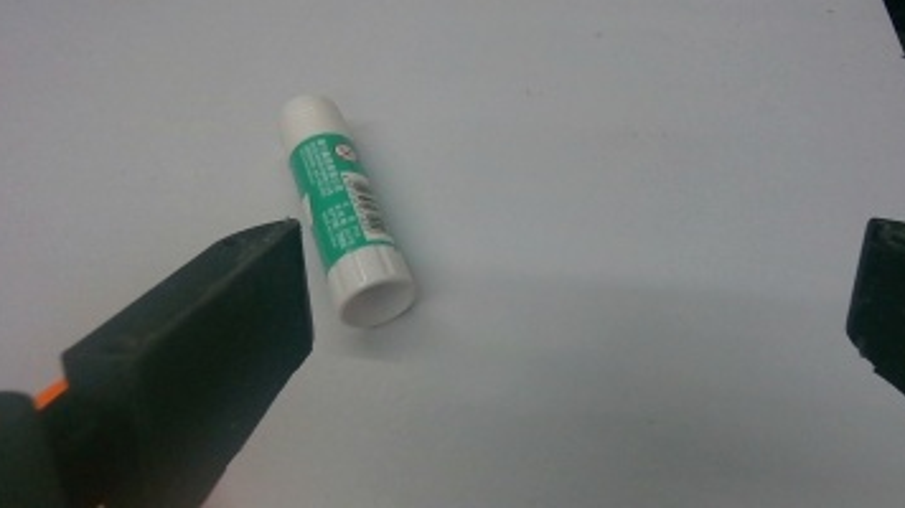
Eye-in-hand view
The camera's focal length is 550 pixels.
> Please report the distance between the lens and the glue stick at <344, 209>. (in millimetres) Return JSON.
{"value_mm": 183}
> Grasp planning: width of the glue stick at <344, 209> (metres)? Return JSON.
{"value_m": 0.023}
